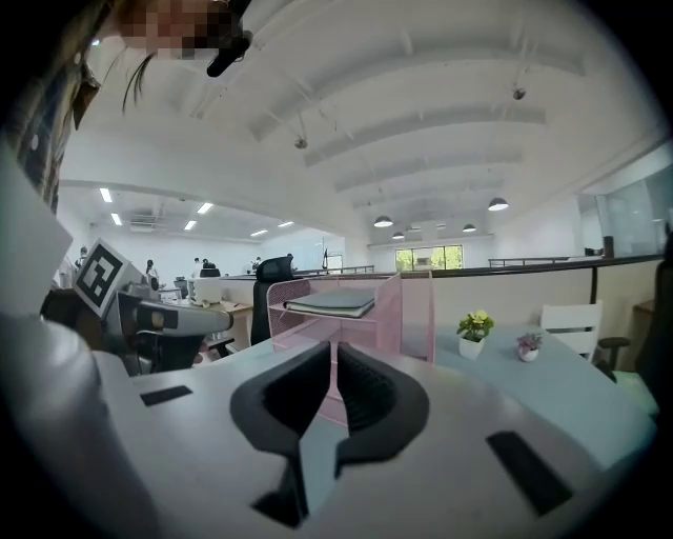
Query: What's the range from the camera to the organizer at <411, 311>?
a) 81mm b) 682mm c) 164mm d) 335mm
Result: b)
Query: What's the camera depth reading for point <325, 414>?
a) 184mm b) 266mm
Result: b)
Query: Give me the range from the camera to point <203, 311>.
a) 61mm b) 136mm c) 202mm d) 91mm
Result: b)
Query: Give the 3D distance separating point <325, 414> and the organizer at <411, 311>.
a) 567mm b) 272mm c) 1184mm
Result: a)
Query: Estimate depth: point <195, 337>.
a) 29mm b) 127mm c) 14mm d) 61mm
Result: b)
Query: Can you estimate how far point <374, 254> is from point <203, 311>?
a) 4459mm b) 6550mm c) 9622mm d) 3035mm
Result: b)
